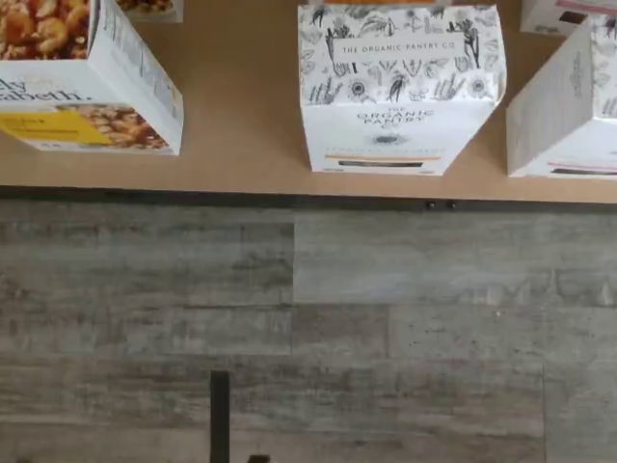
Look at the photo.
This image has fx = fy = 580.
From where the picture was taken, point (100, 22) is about 349 mm away.
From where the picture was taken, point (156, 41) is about 552 mm away.
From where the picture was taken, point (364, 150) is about 447 mm away.
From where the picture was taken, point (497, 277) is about 586 mm away.
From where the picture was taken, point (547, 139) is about 425 mm away.
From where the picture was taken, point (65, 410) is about 589 mm away.
